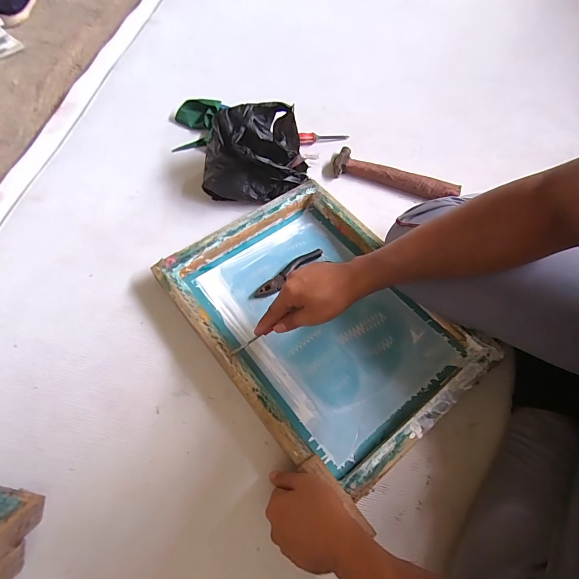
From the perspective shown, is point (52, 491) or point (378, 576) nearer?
point (378, 576)

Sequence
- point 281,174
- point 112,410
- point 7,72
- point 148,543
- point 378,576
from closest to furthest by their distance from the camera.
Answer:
point 378,576 → point 148,543 → point 112,410 → point 281,174 → point 7,72

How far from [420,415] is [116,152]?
76.6cm

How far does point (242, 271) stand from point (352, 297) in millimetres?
246

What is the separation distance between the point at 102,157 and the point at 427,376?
758 mm

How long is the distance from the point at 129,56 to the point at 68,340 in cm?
76.0

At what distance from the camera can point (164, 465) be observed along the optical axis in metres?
0.476

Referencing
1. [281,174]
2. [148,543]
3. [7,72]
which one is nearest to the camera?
[148,543]

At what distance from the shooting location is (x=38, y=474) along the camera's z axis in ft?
1.502

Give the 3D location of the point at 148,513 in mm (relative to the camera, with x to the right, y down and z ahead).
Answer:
(-182, 288, 453)

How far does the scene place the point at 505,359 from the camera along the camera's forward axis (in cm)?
54.8

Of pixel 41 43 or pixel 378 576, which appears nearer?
pixel 378 576

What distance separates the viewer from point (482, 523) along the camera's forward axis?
0.410 meters

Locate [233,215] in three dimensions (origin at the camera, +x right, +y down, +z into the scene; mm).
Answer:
(-108, -143, 683)

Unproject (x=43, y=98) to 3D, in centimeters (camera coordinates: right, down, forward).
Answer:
(-58.8, -45.7, 84.2)

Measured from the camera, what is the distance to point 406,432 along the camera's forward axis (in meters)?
0.481

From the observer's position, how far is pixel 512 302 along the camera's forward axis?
45.6cm

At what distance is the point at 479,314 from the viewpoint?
0.495 metres

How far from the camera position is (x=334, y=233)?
67.6 cm

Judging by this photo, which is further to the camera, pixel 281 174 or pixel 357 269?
pixel 281 174

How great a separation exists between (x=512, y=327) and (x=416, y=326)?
148 mm

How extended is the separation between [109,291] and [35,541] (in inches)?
13.51

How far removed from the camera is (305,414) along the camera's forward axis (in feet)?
1.707
